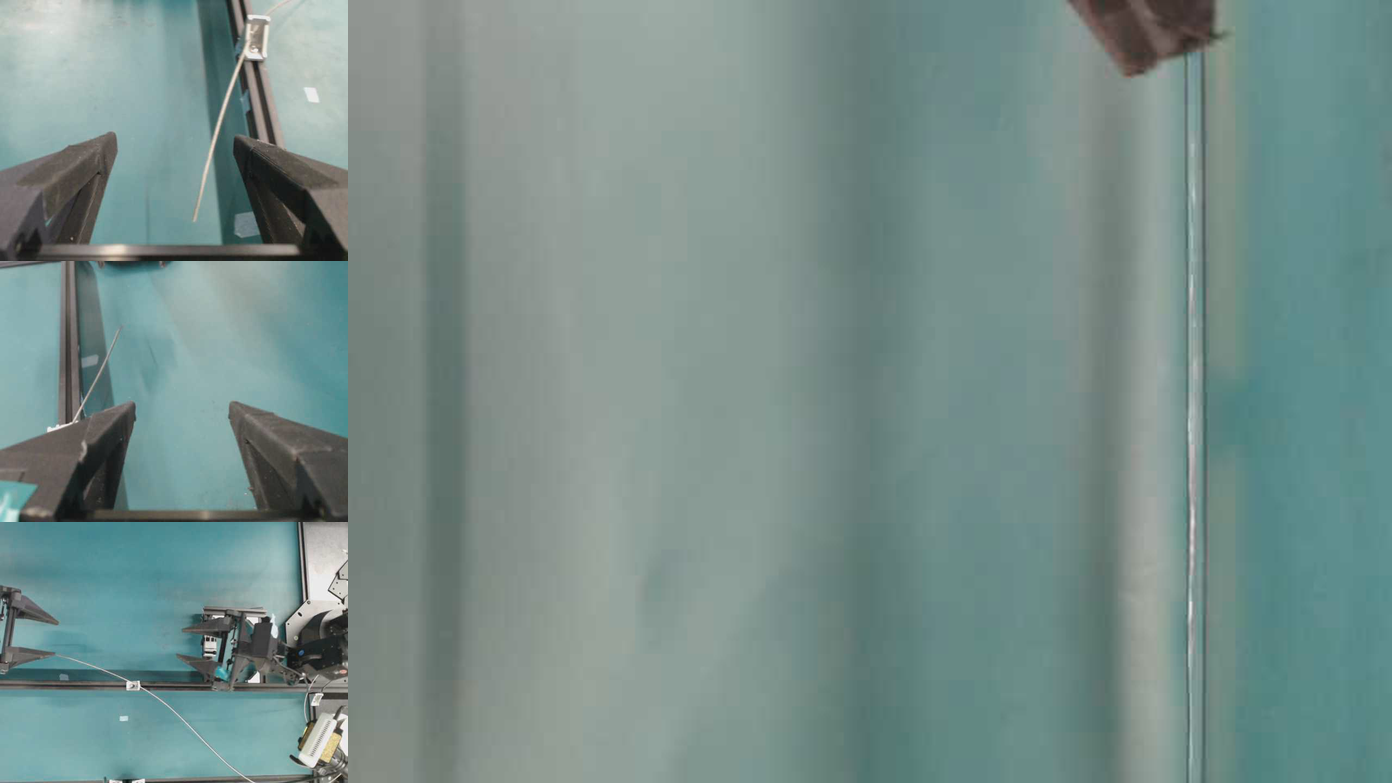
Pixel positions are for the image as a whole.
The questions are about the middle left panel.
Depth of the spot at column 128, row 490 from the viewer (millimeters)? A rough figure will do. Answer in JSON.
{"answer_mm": 292}
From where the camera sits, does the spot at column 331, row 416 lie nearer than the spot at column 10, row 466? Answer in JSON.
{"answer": false}
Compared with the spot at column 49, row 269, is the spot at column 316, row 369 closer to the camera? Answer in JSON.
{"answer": true}
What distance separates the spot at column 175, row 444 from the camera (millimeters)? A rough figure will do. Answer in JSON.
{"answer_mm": 324}
